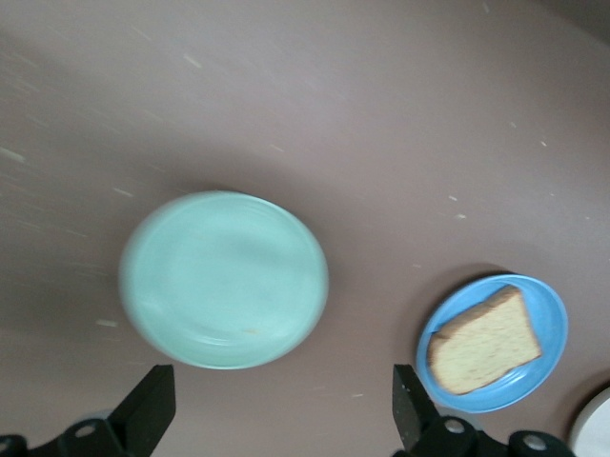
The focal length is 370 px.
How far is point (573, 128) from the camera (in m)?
0.41
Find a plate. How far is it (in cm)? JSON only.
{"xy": [550, 314], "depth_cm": 47.0}
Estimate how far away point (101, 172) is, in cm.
35.3
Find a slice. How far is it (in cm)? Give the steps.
Location: (482, 340)
Edge pixels: (431, 373), (528, 318)
Size in the image = sqrt((528 - 431)^2 + (373 - 318)^2) = 112 px
Actual size ≈ 13.9 cm
Distance from the camera = focal length * actual size / size in the image = 370 * 13.9 / 112 = 45.9 cm
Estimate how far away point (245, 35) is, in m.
0.34
